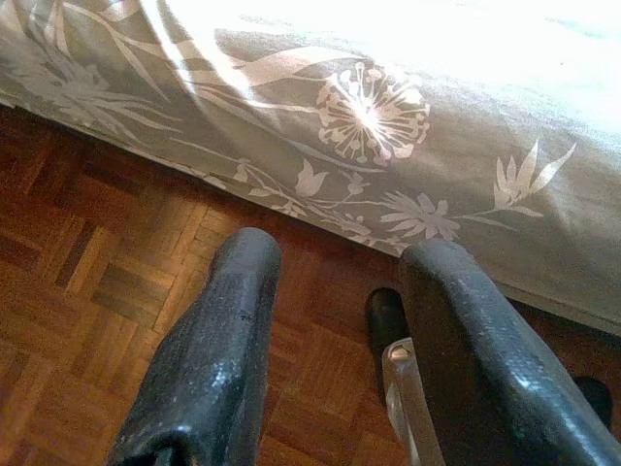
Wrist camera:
From where this photo was taken, how far away is the wooden floor near (108, 292)? A rough figure will do. Reply in plain English.
=> The range from the camera to the wooden floor near (108, 292) is 73 centimeters.
distance from camera to the surface at (140, 125)? A rough figure will do. Reply in plain English.
=> In this image, the depth of the surface at (140, 125) is roughly 42 centimeters.
Need the farther of the surface at (609, 389) and the surface at (16, 260) from the camera. Reply in plain English.
=> Out of the surface at (609, 389) and the surface at (16, 260), the one further from the camera is the surface at (16, 260).
How do the surface at (77, 16) and the surface at (142, 174) compare, which is closer to the camera? Reply in plain English.
=> Between the surface at (77, 16) and the surface at (142, 174), the one closer to the camera is the surface at (77, 16).
Quick one: depth of the surface at (242, 263)? A rough figure will do. Reply in plain English.
=> The distance from the camera to the surface at (242, 263) comes out to 8 centimeters.
Measure how far the surface at (16, 260) and the wooden floor near (108, 292) are from each other. A rough figure will do. Reply in plain English.
=> Straight-line distance, the surface at (16, 260) to the wooden floor near (108, 292): 20 centimeters.
Please report the distance between the lens and the surface at (43, 249). A rough figure will do. Reply in plain English.
=> The camera sees the surface at (43, 249) at a depth of 75 centimeters.
